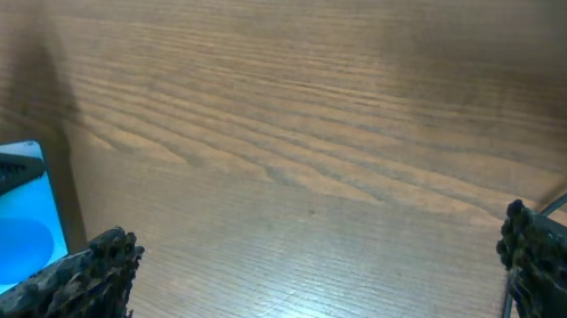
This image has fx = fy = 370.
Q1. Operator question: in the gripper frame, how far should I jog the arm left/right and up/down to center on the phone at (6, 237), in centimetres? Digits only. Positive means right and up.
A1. (-24.5, -14.5)

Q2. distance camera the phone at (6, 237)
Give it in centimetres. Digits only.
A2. 30.0

